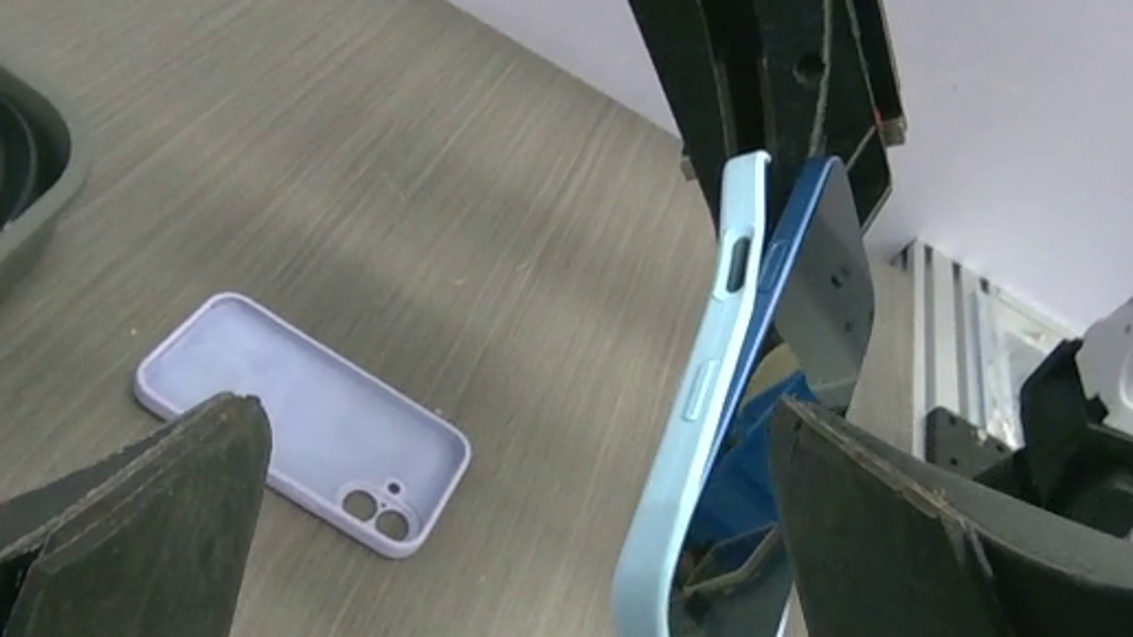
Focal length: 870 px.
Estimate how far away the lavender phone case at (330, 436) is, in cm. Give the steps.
Physical size ≈ 15.2 cm
Opposite edges: (169, 337), (442, 506)
Size in pixels = √((442 − 169)² + (506 − 337)²) = 321 px
Distance = focal length × physical size / size in pixels = 870 × 15.2 / 321 = 41.2 cm
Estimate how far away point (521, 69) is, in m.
0.69
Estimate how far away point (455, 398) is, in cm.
45.8
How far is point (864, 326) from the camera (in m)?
0.27
